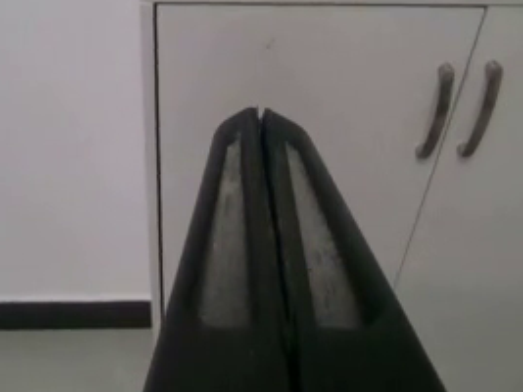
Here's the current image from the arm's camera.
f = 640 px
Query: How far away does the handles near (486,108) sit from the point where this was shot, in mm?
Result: 557
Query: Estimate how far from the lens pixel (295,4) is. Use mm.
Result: 470
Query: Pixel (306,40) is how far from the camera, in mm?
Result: 489
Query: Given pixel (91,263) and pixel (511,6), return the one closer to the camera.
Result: pixel (511,6)
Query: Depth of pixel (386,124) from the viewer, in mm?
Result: 563
